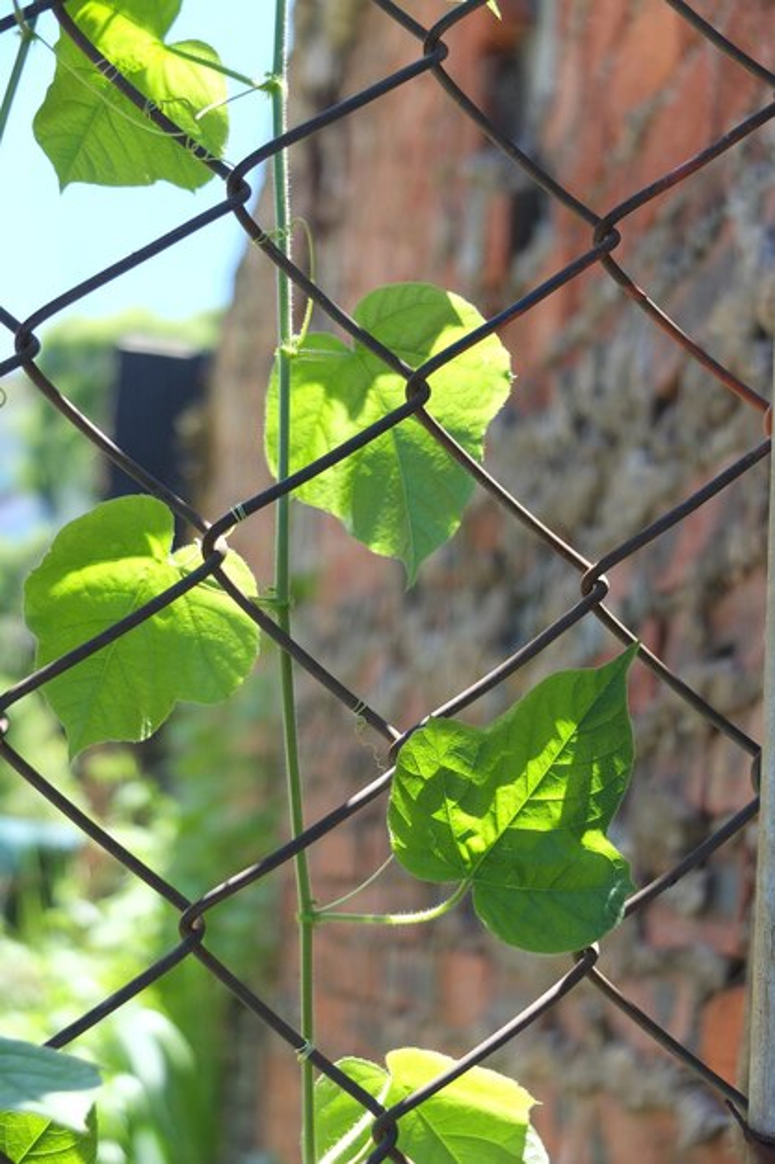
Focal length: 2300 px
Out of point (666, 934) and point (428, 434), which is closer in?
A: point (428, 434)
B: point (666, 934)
A

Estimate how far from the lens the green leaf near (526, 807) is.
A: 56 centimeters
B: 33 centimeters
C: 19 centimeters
A

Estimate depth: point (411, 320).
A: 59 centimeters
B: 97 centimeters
A

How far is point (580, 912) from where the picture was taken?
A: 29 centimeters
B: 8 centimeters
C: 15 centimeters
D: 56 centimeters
D

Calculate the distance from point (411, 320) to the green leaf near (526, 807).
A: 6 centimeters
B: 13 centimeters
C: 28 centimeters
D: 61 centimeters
B

